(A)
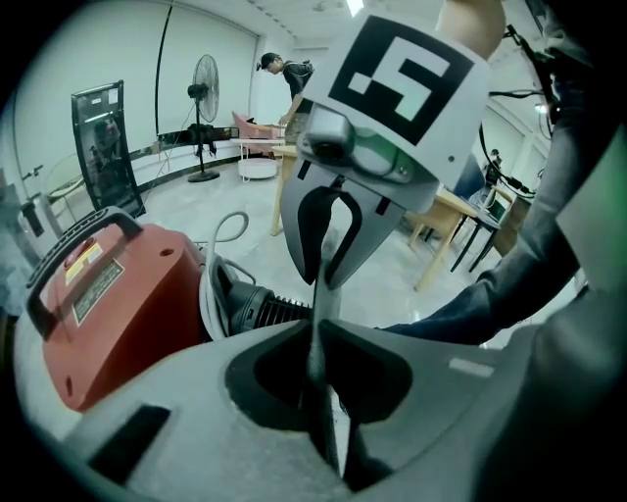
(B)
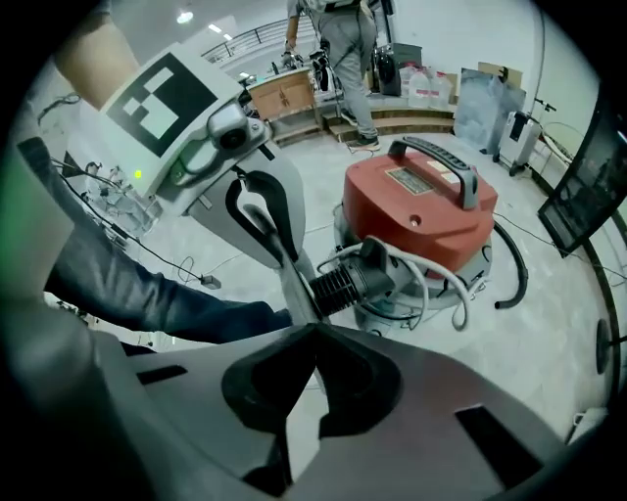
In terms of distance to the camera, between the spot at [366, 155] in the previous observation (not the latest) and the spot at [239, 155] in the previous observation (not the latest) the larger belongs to the spot at [239, 155] in the previous observation (not the latest).
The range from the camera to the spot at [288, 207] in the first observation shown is 0.131m.
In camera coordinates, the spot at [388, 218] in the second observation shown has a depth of 0.134m.
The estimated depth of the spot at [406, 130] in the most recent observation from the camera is 1.128m.
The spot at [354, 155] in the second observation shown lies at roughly 1.059m from the camera.
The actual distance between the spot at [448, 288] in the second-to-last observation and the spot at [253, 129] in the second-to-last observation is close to 2.914m.
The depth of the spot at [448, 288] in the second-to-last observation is 0.711m.
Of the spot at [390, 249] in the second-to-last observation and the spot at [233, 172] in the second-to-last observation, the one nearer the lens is the spot at [390, 249] in the second-to-last observation.
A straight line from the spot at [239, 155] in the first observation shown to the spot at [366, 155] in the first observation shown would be 3.099m long.
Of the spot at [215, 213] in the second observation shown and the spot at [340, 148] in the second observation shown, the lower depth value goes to the spot at [215, 213] in the second observation shown.
